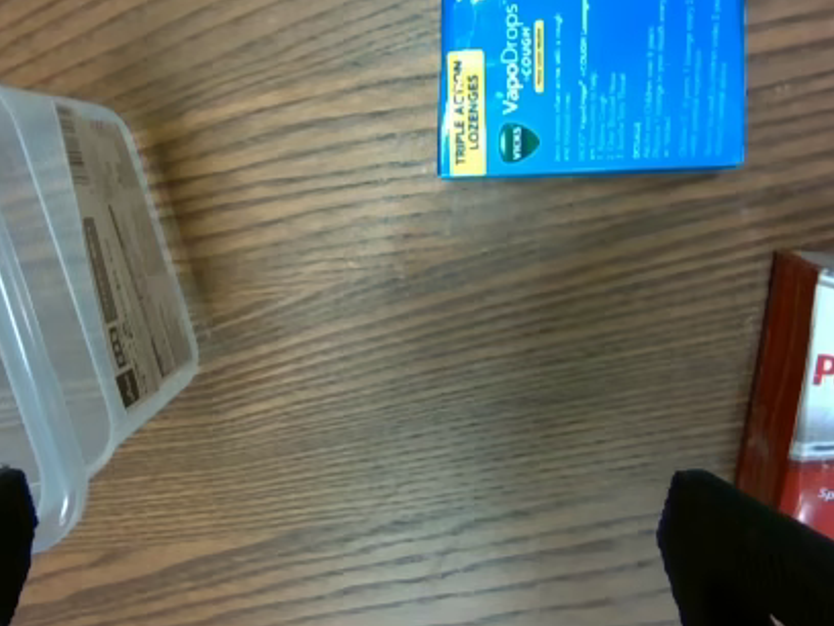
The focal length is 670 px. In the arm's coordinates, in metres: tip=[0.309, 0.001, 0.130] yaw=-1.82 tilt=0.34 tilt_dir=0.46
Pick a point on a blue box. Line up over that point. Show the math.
Blue box: at (591, 82)
Where the gripper would land: (429, 297)
Offset right in the image ~ 0.044 m
Offset up in the image ~ 0.069 m
Image right, in the arm's axes = (cos(yaw), sin(yaw)) = (cos(-1.82), sin(-1.82)) = (-0.247, -0.969)
Image up, in the arm's axes = (-sin(yaw), cos(yaw)) = (0.969, -0.247)
Move = offset right * image right + offset up * image up = 0.044 * (-0.247, -0.969) + 0.069 * (0.969, -0.247) = (0.056, -0.060) m
Target = tip + move = (0.309, 0.001) + (0.056, -0.060) = (0.365, -0.059) m
Length of the move = sqrt(0.056**2 + (-0.060)**2) = 0.082 m
Lined up before the move (within 0.02 m)? 0.082 >= 0.02, so no
